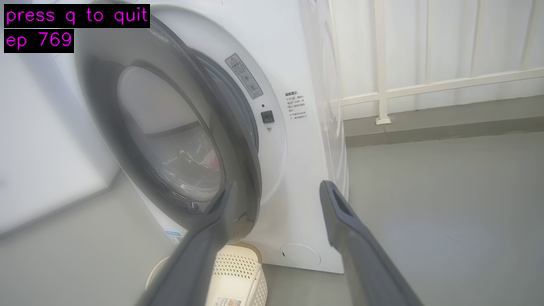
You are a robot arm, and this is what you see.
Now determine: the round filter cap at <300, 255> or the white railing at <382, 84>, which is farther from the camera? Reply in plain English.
The white railing, I'd say.
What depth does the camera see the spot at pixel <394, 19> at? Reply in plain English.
Approximately 82.4 cm.
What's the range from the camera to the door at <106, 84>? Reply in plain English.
Around 40.5 cm.
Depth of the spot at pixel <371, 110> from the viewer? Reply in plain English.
Roughly 101.5 cm.
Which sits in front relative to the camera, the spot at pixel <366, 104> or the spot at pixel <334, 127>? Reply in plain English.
The spot at pixel <334, 127> is closer.
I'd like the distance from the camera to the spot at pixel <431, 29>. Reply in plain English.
Close to 79.8 cm.
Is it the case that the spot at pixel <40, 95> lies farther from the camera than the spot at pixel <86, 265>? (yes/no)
Yes.
